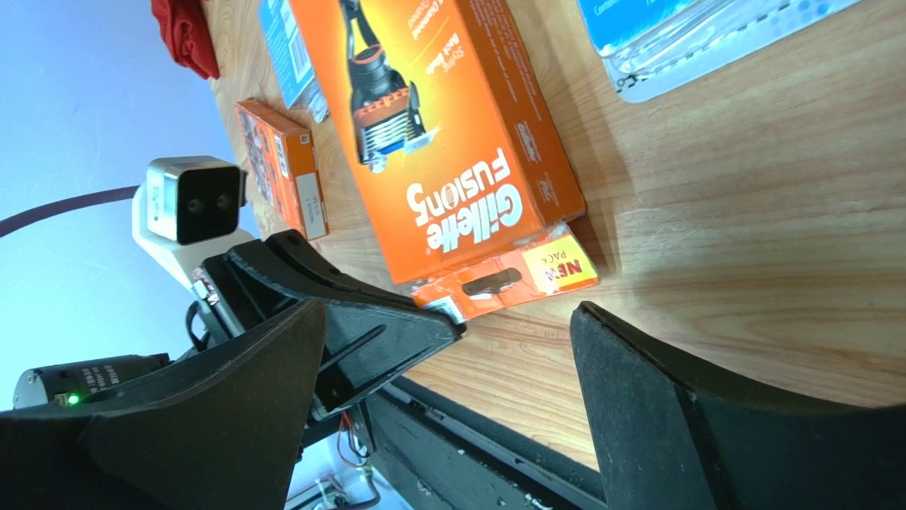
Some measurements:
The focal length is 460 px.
(1) How much do the fingers need to go left or right to get in line with the orange box at [546, 270] in meters?
Solution: right 0.035
(2) What's the distance to the orange box at [546, 270] from the camera position in meters?
Solution: 0.158
